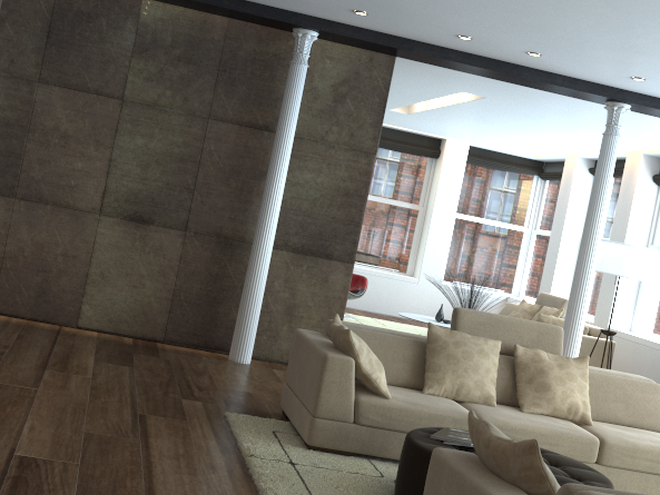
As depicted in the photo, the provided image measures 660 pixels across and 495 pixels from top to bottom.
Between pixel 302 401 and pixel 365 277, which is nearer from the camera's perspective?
pixel 302 401

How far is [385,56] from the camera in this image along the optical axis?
8.81 metres

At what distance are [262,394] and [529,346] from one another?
194 cm

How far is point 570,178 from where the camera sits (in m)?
15.0

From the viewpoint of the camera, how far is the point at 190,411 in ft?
20.4

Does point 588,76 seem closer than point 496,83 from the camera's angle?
Yes

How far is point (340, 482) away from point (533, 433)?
4.69 ft

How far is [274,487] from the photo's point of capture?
4.85m

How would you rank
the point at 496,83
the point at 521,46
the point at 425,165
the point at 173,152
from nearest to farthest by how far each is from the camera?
the point at 521,46 < the point at 173,152 < the point at 496,83 < the point at 425,165

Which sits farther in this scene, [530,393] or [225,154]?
[225,154]

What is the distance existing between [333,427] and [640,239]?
8541mm

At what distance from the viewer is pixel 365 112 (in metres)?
8.81

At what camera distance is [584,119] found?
1109 cm

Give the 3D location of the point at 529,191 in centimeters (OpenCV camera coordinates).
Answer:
(335, -95, 1681)

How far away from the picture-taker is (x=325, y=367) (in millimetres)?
5735

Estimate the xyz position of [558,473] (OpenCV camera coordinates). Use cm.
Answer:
(111, 110, 493)

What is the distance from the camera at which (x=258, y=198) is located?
866cm

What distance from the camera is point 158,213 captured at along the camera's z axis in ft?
27.9

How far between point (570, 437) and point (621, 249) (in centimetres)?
535

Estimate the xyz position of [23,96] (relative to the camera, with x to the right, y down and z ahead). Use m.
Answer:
(-2.59, -1.28, 8.18)

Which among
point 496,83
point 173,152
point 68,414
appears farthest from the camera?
point 496,83

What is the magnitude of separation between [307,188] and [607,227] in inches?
279

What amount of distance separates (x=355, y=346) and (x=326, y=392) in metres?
0.31
